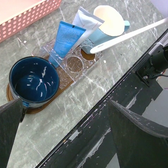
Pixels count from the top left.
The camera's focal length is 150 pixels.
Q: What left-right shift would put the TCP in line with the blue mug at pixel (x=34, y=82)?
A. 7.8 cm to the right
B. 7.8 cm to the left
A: B.
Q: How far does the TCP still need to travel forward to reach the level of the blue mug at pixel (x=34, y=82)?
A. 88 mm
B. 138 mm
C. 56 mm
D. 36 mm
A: B.
